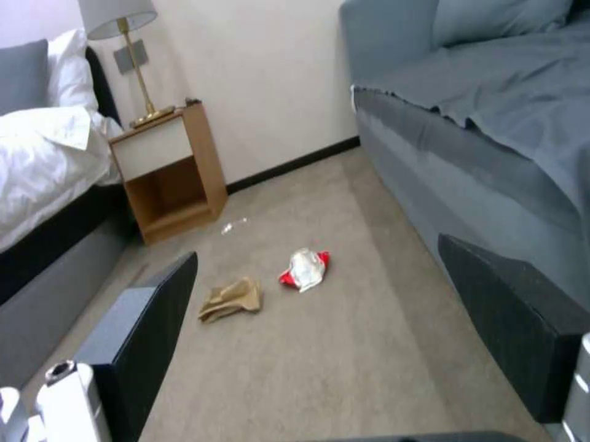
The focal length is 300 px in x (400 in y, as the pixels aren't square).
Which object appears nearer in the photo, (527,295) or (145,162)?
(527,295)

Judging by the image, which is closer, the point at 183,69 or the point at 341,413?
the point at 341,413

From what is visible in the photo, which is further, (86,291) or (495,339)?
(86,291)

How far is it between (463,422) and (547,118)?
0.335m

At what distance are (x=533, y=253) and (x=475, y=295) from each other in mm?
288

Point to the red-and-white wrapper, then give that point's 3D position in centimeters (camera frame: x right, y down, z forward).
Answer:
[304, 271], at (2.7, 11.3, 85.4)

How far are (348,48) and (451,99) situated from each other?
105.1 centimetres

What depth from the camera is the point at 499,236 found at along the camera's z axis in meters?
0.377

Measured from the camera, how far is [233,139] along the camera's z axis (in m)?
1.758

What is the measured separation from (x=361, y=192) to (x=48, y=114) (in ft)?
4.126

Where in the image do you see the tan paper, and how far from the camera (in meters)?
[232,299], 0.845 meters

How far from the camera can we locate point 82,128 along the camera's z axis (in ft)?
3.884

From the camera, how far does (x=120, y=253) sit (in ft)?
5.064

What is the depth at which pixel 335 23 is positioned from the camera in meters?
1.591

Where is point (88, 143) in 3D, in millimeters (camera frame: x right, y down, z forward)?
(-846, -229, 1232)

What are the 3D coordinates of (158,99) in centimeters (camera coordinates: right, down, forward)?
(-76.7, -49.9, 169.7)

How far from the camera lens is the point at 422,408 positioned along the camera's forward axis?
0.484 m

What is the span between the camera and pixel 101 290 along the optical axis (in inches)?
50.77

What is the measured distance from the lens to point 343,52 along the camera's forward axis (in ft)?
5.348
